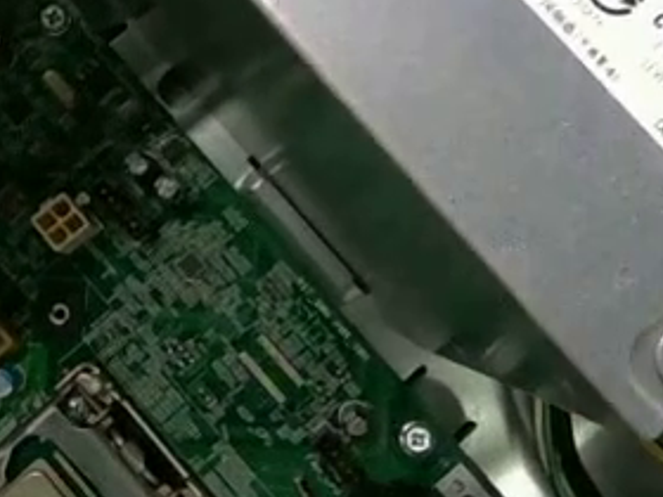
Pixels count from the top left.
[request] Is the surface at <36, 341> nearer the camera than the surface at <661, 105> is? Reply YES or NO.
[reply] NO
